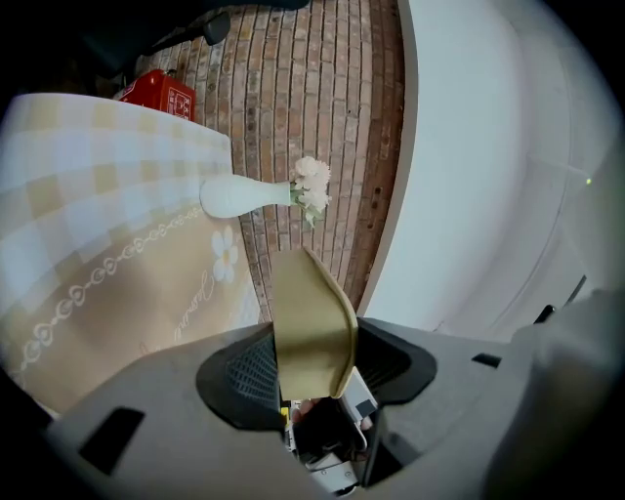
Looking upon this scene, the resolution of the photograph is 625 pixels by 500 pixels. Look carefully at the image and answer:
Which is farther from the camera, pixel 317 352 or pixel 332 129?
pixel 332 129

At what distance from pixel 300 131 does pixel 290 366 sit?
710 millimetres

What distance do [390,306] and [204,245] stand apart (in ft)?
3.731

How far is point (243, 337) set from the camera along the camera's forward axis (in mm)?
75

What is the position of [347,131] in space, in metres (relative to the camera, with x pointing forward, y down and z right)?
(0.534, -0.507, 0.143)

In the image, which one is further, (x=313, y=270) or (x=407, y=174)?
(x=407, y=174)

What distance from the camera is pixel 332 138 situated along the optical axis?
544mm

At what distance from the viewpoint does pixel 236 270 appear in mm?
485

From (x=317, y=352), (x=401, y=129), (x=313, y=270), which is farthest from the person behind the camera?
(x=401, y=129)

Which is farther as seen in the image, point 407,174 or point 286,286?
point 407,174

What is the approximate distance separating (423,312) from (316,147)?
157.1cm

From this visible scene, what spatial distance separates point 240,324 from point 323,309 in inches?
20.41

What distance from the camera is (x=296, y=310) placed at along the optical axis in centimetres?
9.4

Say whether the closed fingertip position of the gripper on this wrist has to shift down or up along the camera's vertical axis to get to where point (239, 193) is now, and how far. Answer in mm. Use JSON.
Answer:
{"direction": "up", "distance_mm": 170}

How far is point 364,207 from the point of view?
2.369 ft

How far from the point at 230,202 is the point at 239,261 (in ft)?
0.969

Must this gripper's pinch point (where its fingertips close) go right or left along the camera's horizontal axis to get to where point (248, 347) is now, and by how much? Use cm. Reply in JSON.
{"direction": "left", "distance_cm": 4.2}

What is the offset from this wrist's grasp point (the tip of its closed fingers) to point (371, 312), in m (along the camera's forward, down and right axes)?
(0.857, 0.417, 0.404)

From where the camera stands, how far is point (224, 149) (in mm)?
354

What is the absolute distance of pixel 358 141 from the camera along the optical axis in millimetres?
560

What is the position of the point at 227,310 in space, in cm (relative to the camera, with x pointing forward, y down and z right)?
(38.0, 18.5, -25.8)

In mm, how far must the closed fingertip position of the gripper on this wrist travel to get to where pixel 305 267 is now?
41

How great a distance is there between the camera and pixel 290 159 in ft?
1.861

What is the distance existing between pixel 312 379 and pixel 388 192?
820mm

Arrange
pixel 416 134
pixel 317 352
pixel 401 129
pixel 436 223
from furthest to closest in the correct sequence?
pixel 436 223 > pixel 401 129 > pixel 416 134 > pixel 317 352

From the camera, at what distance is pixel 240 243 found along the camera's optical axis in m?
0.540

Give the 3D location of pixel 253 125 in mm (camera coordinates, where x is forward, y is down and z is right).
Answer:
(472, -499, -247)
